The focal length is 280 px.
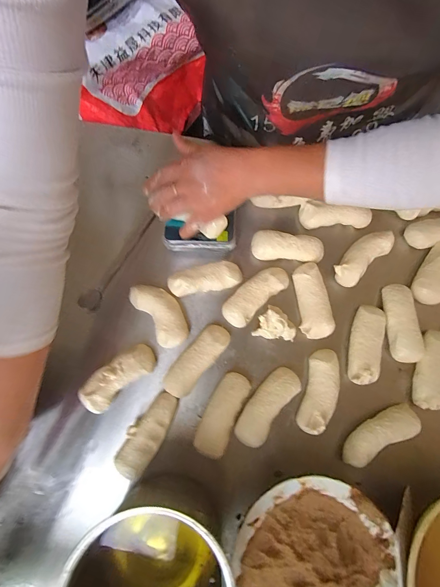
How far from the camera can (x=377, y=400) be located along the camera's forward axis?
1.350 ft

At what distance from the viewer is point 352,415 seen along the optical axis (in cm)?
41.3

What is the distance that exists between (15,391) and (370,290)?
494 millimetres

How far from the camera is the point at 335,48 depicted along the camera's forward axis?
182 mm

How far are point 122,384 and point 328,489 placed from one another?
28.6cm

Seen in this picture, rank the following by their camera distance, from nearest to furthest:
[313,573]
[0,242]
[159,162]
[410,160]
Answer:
[0,242] < [410,160] < [313,573] < [159,162]

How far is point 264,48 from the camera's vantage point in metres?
0.198

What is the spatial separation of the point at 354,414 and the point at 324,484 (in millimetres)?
118

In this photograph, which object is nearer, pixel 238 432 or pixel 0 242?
pixel 0 242

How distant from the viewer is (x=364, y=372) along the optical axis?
379mm

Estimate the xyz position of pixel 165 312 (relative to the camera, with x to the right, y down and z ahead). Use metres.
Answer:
(-0.076, 0.027, 0.395)

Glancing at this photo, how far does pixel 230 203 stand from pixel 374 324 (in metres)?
0.264

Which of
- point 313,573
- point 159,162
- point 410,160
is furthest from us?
point 159,162

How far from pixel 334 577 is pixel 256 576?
0.283ft

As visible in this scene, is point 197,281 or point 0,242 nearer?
point 0,242

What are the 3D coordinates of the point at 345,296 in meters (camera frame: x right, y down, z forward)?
(0.204, 0.005, 0.461)

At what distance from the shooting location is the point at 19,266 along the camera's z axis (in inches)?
9.62

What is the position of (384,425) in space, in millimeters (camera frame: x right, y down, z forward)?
(218, 174, 374)

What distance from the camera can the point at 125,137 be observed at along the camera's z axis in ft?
1.740

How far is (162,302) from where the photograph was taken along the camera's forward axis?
1.296 feet

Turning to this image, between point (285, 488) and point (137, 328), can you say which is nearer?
point (285, 488)

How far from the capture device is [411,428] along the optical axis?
373 mm

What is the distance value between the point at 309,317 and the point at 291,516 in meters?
0.243
